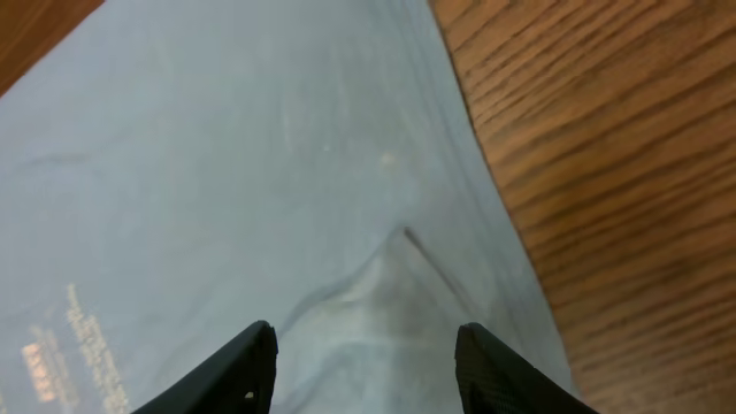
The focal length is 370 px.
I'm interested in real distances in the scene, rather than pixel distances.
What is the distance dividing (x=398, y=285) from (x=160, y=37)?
0.18 metres

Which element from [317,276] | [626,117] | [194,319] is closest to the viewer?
[626,117]

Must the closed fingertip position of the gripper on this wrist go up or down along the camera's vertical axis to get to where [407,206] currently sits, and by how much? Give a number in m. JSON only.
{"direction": "up", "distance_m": 0.034}

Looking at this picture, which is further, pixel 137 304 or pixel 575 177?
pixel 137 304

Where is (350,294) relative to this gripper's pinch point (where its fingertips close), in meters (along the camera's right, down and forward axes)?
(-0.006, 0.006, 0.076)

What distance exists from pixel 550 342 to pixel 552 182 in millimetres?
62

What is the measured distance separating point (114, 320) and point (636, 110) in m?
0.28

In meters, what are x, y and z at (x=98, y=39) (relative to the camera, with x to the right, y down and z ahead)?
(-0.152, -0.095, 0.211)

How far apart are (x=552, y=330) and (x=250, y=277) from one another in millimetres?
139

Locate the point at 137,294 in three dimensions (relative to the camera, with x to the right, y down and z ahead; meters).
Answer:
(-0.133, 0.053, 0.217)

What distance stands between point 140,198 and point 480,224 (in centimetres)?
18.3

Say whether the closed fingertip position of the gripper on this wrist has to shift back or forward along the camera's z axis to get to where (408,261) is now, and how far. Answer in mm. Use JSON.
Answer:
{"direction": "forward", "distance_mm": 66}

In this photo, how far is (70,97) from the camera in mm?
222

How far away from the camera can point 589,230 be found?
5.37 inches

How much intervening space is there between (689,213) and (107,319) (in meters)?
0.30

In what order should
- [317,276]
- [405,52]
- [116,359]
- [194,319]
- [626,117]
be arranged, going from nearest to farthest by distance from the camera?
[626,117] → [405,52] → [317,276] → [194,319] → [116,359]

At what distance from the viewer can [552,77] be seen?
0.448 ft

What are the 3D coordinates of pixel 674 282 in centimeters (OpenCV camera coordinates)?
(10.8, 2.7, 12.9)

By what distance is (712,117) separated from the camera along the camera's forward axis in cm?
12.2

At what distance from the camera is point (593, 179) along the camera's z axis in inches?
5.31

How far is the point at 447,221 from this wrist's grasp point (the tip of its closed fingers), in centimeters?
7.3

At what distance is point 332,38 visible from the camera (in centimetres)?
16.4

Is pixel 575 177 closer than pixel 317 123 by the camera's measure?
Yes

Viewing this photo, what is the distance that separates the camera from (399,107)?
15.6 cm

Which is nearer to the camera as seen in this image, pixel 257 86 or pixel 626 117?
pixel 626 117

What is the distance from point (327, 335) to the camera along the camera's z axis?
6.96 inches

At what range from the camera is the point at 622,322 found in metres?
0.14
